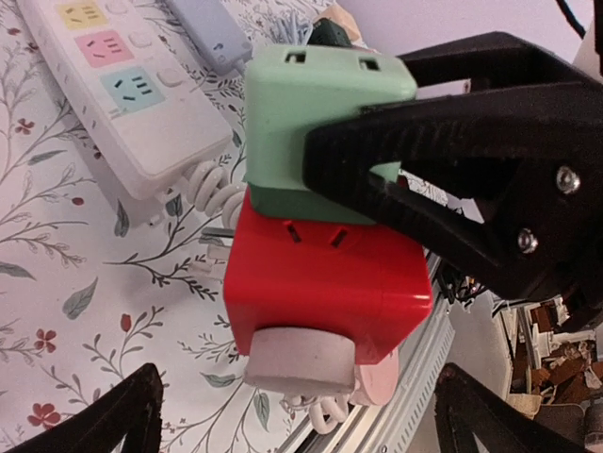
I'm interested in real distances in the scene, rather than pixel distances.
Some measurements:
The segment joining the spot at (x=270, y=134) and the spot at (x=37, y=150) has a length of 19.2 cm.
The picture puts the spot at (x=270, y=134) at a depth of 7.3 cm.
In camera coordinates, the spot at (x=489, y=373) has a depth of 60.4 cm.
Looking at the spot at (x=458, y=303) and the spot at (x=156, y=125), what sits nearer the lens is the spot at (x=156, y=125).
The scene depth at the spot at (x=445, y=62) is 8.3 cm.
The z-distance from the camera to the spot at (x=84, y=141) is 18.8 cm.
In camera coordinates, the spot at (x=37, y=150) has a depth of 16.2 cm.
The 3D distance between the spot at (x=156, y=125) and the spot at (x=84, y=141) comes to 6.5 cm.
